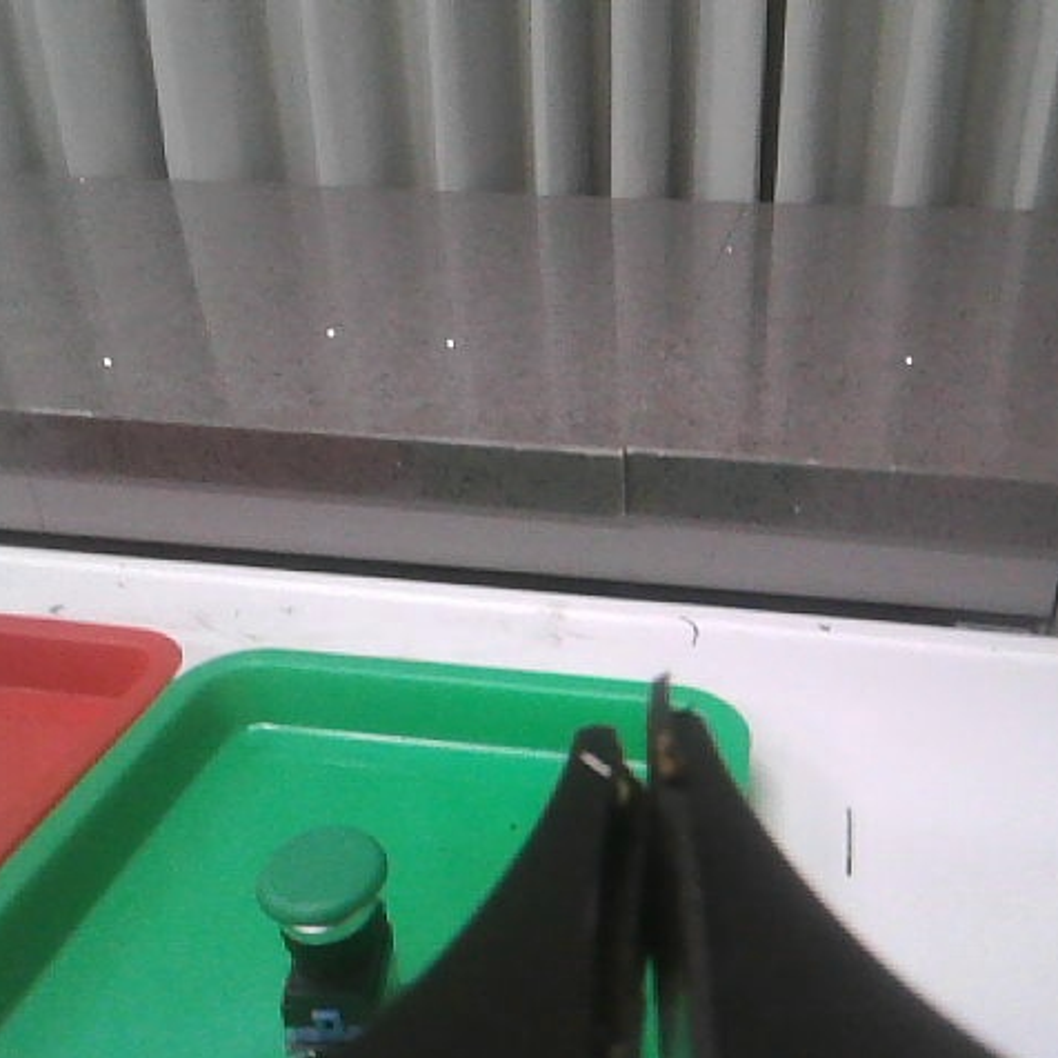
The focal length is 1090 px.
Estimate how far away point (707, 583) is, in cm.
60.8
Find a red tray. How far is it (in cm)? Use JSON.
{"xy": [23, 699], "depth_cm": 53.3}
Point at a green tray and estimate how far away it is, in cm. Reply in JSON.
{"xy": [123, 945], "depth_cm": 39.7}
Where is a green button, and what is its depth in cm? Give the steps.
Position in the image: (325, 876)
Opposite edges: (261, 876), (385, 876)
Apparent size = 385 - 261 = 124 px
Physical size ≈ 3.7 cm
Depth = focal length * physical size / apparent size = 1090 * 3.7 / 124 = 32.5 cm
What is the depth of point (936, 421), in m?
0.599
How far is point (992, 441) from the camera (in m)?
0.574
